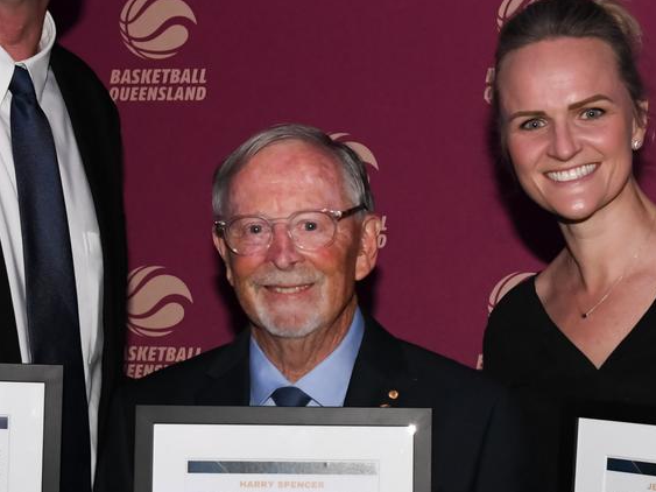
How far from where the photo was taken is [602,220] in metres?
2.72

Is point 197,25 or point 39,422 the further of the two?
point 197,25

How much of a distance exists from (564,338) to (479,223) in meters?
1.07

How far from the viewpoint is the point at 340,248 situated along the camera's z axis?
231cm

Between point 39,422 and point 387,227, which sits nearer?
point 39,422

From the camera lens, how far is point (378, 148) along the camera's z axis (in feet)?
12.2

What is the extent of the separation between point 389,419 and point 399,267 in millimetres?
1693

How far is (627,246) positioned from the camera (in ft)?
8.90

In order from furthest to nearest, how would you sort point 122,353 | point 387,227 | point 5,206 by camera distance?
point 387,227, point 122,353, point 5,206

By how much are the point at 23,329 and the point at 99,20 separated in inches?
64.7

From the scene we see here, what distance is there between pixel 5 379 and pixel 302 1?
2.04 meters

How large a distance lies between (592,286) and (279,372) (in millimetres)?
838

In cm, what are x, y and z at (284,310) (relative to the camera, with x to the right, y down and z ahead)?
(-9, 13, 228)

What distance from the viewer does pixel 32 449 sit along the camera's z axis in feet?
6.80

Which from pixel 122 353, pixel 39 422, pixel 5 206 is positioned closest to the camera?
pixel 39 422

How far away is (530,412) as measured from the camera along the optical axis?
260 cm

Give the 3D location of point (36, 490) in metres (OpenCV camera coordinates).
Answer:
(-0.54, 0.45, 2.07)

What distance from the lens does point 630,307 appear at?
8.66 ft

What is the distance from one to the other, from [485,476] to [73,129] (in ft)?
4.48

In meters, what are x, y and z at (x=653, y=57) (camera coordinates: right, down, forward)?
(1.06, -0.61, 3.61)

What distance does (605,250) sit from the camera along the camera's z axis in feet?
8.94

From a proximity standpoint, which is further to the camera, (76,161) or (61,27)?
(61,27)

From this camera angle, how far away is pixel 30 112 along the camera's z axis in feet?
8.30
